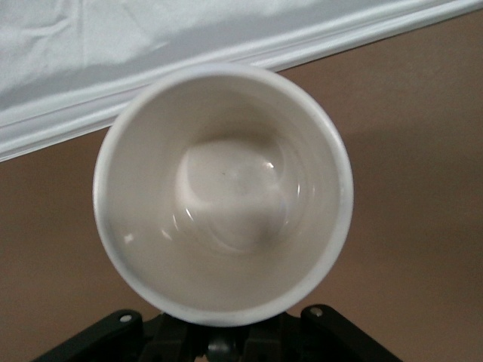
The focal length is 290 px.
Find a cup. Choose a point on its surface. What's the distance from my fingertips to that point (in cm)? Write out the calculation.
Where the fingertips would meet: pixel (224, 288), depth ≈ 16.4 cm
Cup: pixel (223, 176), depth ≈ 18.5 cm
Forward = object depth − fingertip depth = 18.5 − 16.4 = 2.1 cm
Right of the fingertips ≈ -0.2 cm
Down from the fingertips ≈ -6.3 cm
Total distance = √(forward² + right² + down²) = √(2.1² + (-0.2)² + (-6.3)²) = 6.6 cm
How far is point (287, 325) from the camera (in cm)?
10.7
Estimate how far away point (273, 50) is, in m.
0.283
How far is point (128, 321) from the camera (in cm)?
10.7
